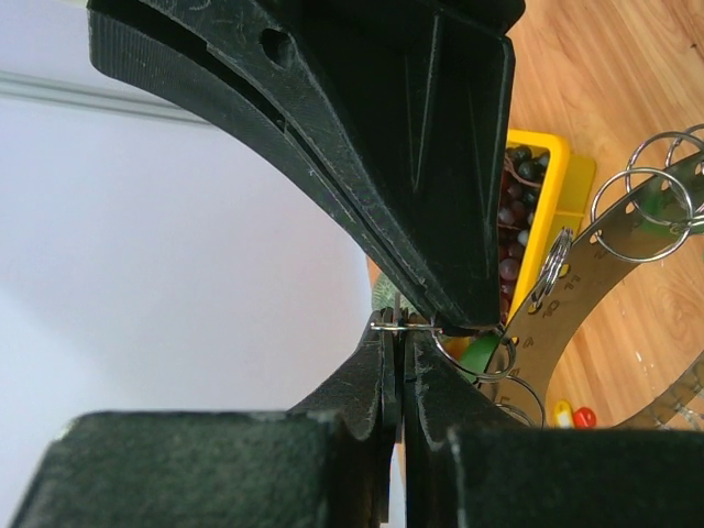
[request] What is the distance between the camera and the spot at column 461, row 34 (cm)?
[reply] 12.1cm
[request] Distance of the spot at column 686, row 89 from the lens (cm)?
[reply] 33.3cm
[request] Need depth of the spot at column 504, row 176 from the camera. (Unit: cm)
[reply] 43.9cm
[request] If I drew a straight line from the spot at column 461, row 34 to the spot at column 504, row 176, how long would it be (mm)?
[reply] 340mm
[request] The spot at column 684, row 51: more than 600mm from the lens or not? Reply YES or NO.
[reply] NO
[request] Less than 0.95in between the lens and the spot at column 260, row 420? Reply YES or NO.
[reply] NO
